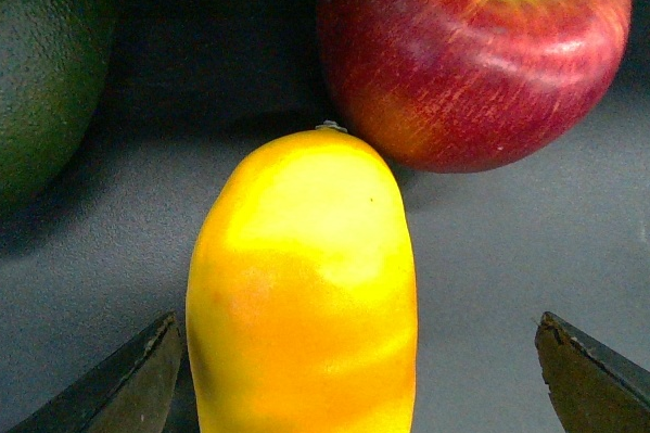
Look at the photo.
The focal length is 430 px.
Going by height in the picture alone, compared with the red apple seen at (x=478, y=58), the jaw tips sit lower.
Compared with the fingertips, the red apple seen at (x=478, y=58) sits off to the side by 1 in to the right.
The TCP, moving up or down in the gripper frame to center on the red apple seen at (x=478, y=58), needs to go 2 in up.
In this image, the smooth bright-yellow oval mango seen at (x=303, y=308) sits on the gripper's left.
